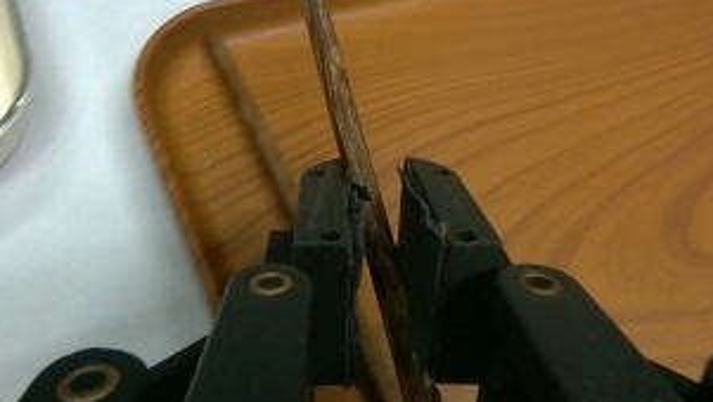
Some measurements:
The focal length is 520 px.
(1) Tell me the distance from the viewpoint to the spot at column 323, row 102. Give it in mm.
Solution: The spot at column 323, row 102 appears at a camera distance of 155 mm.
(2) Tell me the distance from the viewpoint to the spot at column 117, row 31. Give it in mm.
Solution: The spot at column 117, row 31 appears at a camera distance of 159 mm.
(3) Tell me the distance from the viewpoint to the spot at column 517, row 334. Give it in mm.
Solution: The spot at column 517, row 334 appears at a camera distance of 66 mm.
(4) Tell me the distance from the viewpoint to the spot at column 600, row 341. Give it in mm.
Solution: The spot at column 600, row 341 appears at a camera distance of 61 mm.
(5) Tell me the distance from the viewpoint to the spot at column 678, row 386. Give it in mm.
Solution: The spot at column 678, row 386 appears at a camera distance of 65 mm.
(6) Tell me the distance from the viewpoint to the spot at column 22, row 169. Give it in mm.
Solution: The spot at column 22, row 169 appears at a camera distance of 131 mm.
